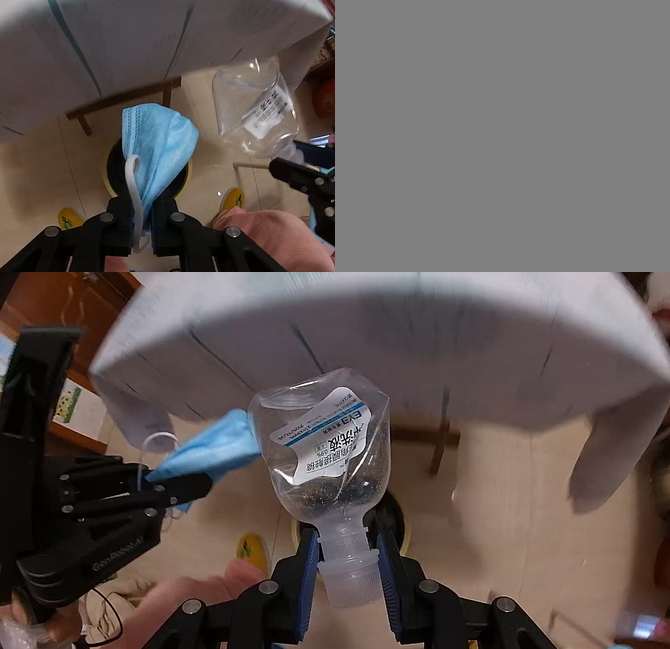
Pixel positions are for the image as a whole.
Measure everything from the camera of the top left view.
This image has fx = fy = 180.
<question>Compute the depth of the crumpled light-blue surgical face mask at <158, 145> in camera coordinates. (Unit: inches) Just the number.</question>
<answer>4.7</answer>
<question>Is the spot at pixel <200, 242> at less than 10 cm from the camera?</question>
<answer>yes</answer>
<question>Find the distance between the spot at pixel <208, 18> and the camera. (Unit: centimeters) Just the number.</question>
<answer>13.2</answer>
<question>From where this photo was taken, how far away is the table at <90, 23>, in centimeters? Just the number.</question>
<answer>9.5</answer>
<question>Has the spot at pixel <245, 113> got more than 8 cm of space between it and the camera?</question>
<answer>yes</answer>
